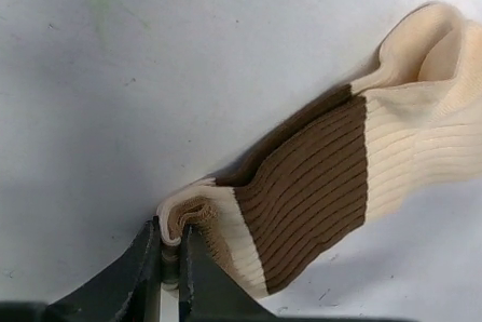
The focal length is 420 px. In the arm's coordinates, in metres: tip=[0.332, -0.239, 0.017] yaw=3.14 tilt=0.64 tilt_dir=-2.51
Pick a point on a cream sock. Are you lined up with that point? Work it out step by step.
Cream sock: pixel (430, 126)
Where the gripper would land, going straight down: (164, 221)
Error right in the picture: about 0.123 m
Error up in the picture: about 0.018 m
Picture right, in the arm's axes = (cos(yaw), sin(yaw)) = (cos(3.14), sin(3.14)) = (-1.000, 0.002)
Picture up, in the arm's axes = (-sin(yaw), cos(yaw)) = (-0.002, -1.000)
Move = error right * picture right + error up * picture up = 0.123 * (-1.000, 0.002) + 0.018 * (-0.002, -1.000) = (-0.123, -0.018) m
New position = tip + move = (0.332, -0.239) + (-0.123, -0.018) = (0.209, -0.257) m
Distance to move = sqrt((-0.123)^2 + (-0.018)^2) = 0.124 m
Lined up (within 0.02 m)? 0.124 >= 0.02, so no
